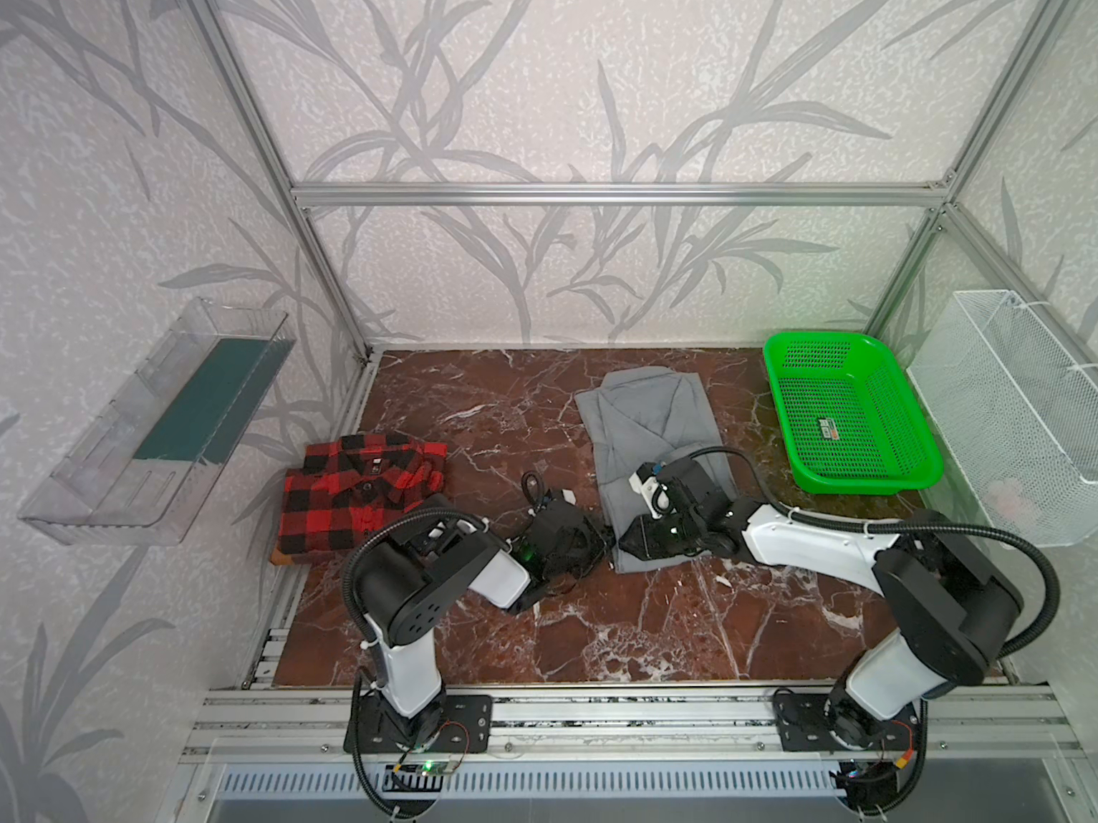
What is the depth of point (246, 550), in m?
0.884
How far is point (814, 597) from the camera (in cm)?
87.8
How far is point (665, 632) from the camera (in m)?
0.840
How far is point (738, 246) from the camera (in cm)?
108.9
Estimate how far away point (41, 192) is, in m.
0.549
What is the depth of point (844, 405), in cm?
113.3
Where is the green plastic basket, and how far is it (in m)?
(854, 421), 1.111 m
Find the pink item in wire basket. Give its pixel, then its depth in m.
(1003, 496), 0.758 m
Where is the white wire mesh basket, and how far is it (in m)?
(1020, 450), 0.817 m
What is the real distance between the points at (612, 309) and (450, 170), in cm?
45.3
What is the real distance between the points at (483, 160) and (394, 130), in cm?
15.4
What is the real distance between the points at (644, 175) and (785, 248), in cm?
34.5
